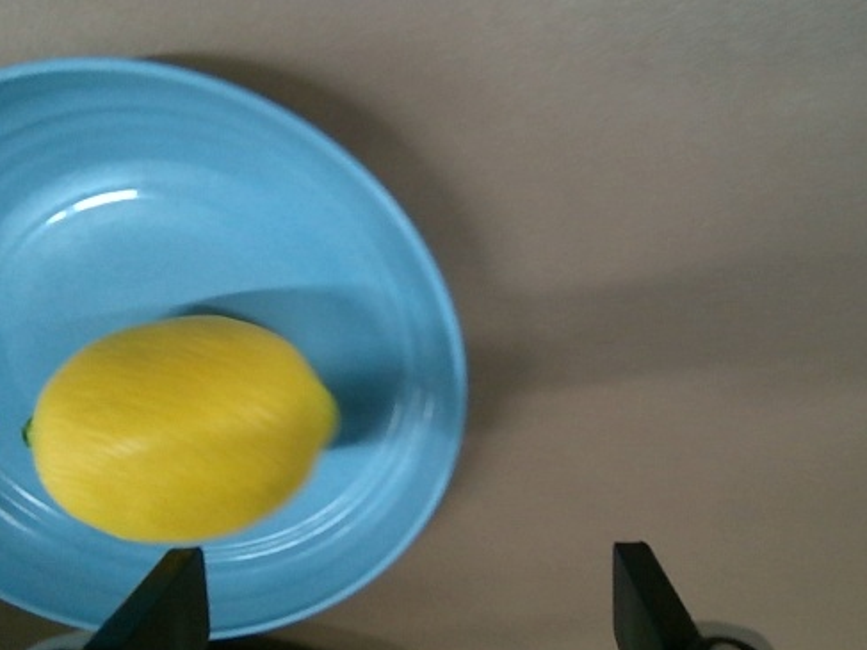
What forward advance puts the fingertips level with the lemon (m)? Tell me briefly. 0.015 m or so.
